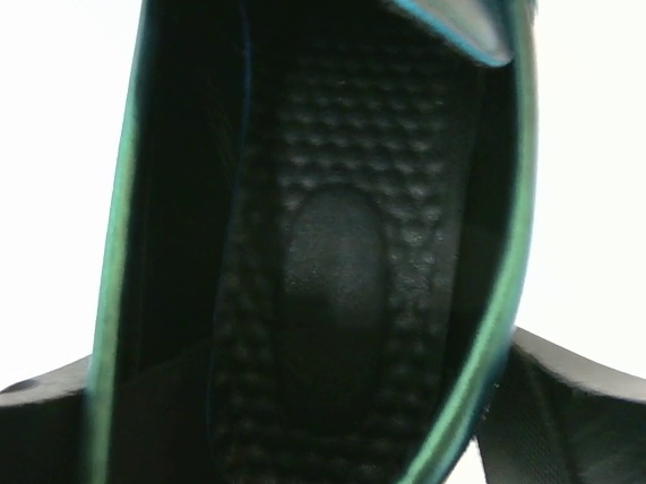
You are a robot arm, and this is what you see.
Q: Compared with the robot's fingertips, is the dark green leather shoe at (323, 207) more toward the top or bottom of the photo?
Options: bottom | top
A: top
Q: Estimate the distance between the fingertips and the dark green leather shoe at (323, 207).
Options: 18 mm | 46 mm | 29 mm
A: 46 mm
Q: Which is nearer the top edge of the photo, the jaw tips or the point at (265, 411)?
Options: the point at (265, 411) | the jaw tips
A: the jaw tips
